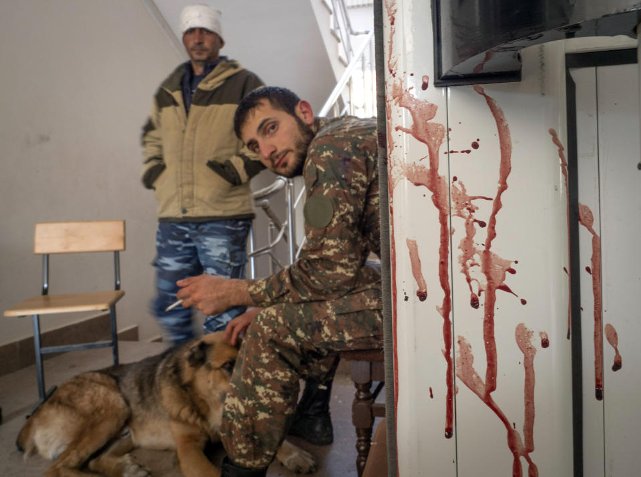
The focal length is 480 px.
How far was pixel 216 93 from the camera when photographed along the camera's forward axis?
2.08 metres

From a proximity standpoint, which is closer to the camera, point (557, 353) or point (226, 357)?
point (557, 353)

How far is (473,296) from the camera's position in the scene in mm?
535

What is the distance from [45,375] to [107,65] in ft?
6.46

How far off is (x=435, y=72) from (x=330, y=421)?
143 centimetres

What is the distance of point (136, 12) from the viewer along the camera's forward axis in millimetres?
3459

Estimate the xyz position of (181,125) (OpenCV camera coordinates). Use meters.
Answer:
(-0.61, -0.49, 2.11)

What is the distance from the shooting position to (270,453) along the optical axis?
3.36ft

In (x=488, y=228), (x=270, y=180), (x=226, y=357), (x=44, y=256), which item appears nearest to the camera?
(x=488, y=228)

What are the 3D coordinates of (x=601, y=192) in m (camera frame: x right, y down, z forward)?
(0.31, -0.05, 0.54)

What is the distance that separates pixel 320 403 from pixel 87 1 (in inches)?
114

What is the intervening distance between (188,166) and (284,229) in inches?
31.5

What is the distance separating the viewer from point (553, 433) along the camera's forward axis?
529 millimetres

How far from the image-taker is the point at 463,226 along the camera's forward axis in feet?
1.74

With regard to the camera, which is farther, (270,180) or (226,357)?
(270,180)

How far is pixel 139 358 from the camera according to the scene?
2754mm

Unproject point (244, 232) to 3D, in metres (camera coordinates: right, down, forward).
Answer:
(-0.32, -0.03, 2.06)

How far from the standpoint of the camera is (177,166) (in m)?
2.08

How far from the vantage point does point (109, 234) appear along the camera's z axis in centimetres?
238

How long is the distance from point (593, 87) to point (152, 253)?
3366 millimetres

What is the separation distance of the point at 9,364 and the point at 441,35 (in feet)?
9.10

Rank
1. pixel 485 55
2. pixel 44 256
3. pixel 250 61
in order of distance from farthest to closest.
pixel 250 61 → pixel 44 256 → pixel 485 55

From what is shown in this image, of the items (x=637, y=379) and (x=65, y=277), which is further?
(x=65, y=277)
